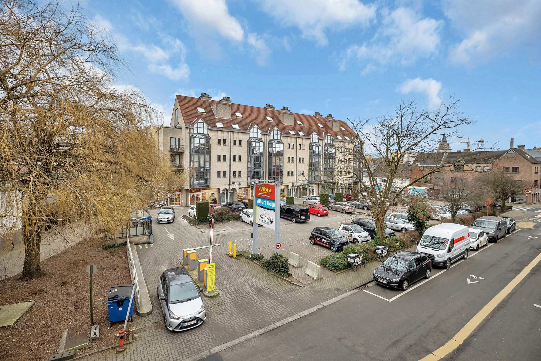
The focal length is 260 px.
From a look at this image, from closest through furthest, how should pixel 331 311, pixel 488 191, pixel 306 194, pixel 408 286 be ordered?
pixel 331 311
pixel 408 286
pixel 488 191
pixel 306 194

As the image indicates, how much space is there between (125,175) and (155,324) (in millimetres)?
5886

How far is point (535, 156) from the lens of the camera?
4816 cm

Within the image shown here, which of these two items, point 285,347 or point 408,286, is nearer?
point 285,347

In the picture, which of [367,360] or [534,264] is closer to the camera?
[367,360]

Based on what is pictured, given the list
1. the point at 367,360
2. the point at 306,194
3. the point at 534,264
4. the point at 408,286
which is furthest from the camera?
the point at 306,194

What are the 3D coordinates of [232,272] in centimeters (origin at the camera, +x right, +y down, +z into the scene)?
(-197, 470, 1312)

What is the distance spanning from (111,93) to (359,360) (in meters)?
12.4

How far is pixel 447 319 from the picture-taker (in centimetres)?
913

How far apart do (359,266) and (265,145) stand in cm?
2812

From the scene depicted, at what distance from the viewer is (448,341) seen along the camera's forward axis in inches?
313

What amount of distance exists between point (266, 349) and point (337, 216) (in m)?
23.4

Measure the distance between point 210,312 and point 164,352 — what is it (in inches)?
88.6

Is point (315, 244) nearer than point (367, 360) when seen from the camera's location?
No

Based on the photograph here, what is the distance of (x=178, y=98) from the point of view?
1398 inches

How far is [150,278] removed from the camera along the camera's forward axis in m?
12.2

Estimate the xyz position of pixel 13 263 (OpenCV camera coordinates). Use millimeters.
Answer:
(-13171, 4241, 13086)

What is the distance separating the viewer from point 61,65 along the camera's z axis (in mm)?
8820

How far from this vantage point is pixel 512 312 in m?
9.63

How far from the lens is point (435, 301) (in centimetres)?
1047

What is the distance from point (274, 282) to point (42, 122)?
34.6 feet

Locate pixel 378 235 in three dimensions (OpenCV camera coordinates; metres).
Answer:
(7.20, 3.68, 17.02)

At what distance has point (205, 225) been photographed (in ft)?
76.9
